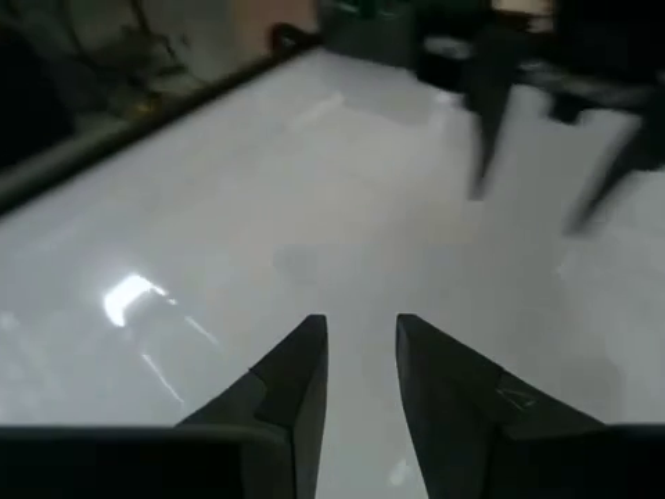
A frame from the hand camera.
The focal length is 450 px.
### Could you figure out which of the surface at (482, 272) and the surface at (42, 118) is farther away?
The surface at (42, 118)

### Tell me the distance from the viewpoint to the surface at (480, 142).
Around 23.3 centimetres

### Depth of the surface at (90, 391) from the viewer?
Around 30.9 centimetres

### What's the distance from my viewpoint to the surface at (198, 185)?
Around 47.4 centimetres

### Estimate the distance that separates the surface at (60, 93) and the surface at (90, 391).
Around 270.2 centimetres

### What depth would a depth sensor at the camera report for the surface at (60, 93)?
Around 244.4 centimetres

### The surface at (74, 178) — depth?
Around 51.7 centimetres

